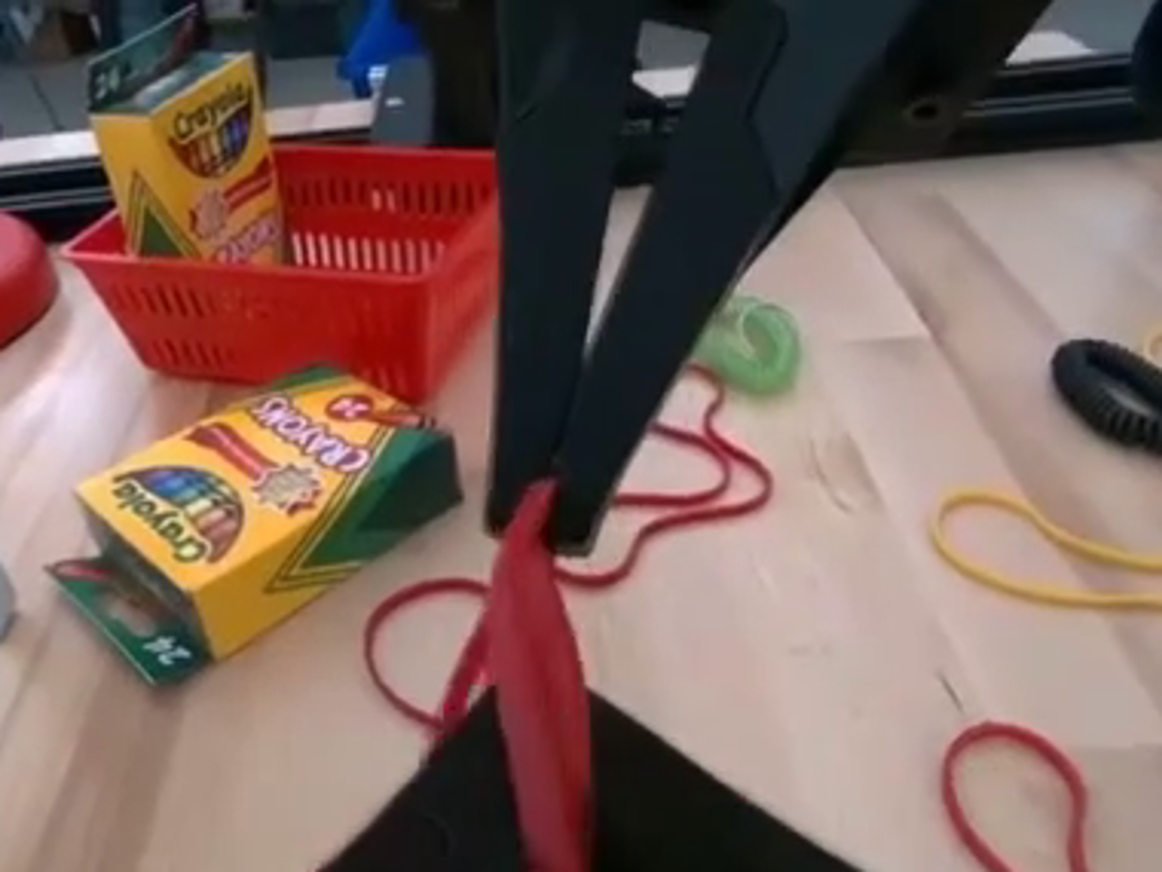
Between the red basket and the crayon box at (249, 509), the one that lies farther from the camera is the red basket.
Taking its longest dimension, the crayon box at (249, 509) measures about 122 mm.
